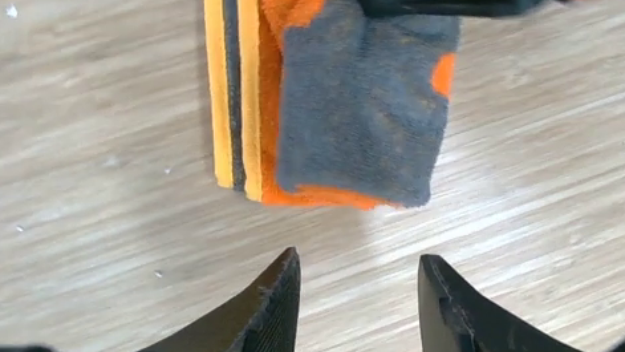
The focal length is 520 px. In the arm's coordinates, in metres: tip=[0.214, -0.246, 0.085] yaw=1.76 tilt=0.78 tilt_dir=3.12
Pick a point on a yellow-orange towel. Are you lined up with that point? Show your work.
Yellow-orange towel: pixel (328, 93)
Where the gripper would land if it went straight down: (329, 225)
Offset right in the image ≈ -0.006 m
Offset up in the image ≈ 0.051 m
Image right, in the arm's axes = (cos(yaw), sin(yaw)) = (cos(1.76), sin(1.76)) = (-0.188, 0.982)
Image up, in the arm's axes = (-sin(yaw), cos(yaw)) = (-0.982, -0.188)
Move = offset right * image right + offset up * image up = -0.006 * (-0.188, 0.982) + 0.051 * (-0.982, -0.188) = (-0.049, -0.015) m
Target = tip + move = (0.214, -0.246) + (-0.049, -0.015) = (0.165, -0.261) m
Length of the move = sqrt((-0.049)^2 + (-0.015)^2) = 0.051 m
Lined up (within 0.02 m)? 0.051 >= 0.02, so no
